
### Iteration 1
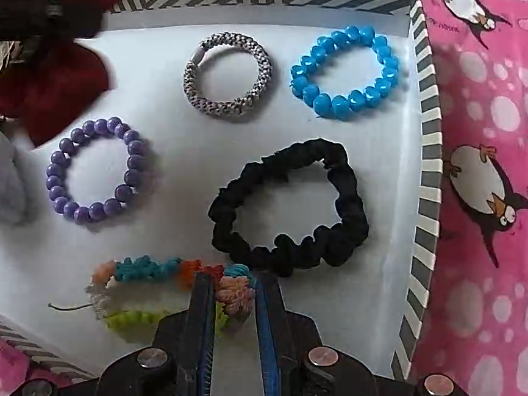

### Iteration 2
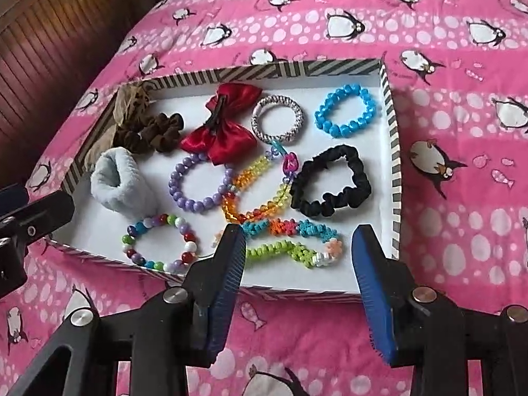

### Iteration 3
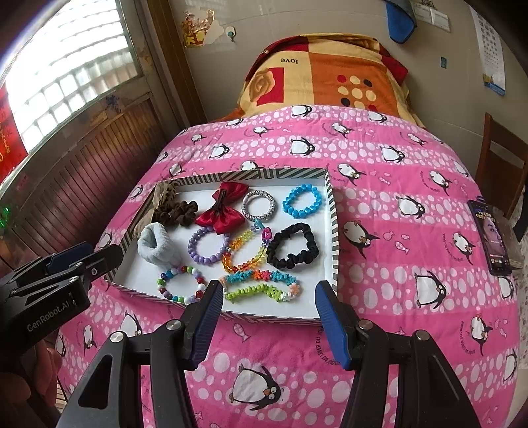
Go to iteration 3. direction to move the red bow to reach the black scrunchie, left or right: right
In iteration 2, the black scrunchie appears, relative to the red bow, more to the right.
